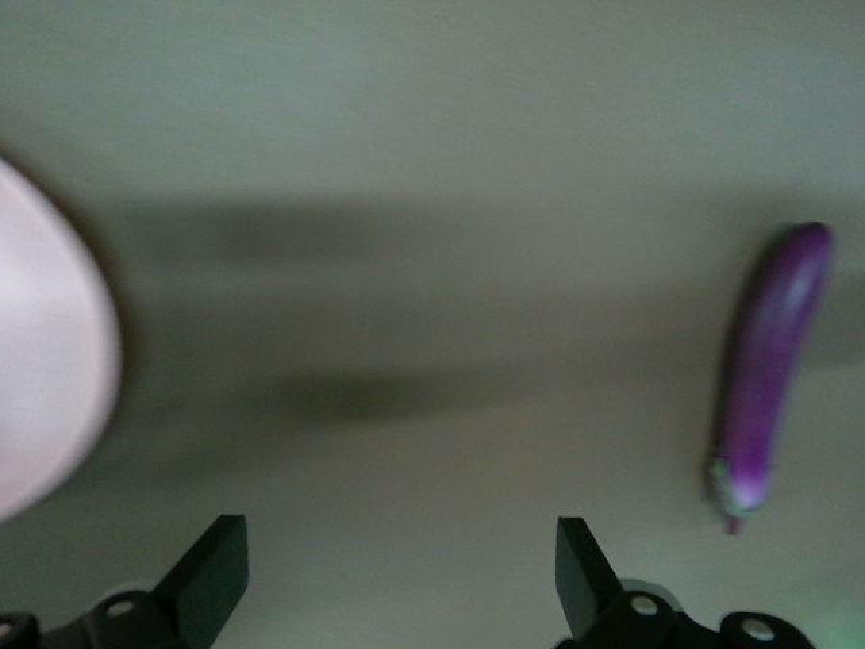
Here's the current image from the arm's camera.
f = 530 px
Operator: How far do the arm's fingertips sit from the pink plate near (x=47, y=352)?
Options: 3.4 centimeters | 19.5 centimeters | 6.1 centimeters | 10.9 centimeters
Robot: 19.5 centimeters
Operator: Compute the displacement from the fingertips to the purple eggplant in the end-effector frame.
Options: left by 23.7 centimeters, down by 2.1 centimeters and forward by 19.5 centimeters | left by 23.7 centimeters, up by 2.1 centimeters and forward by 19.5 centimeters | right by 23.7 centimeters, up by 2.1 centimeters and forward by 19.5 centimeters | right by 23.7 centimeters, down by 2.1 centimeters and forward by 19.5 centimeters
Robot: right by 23.7 centimeters, up by 2.1 centimeters and forward by 19.5 centimeters
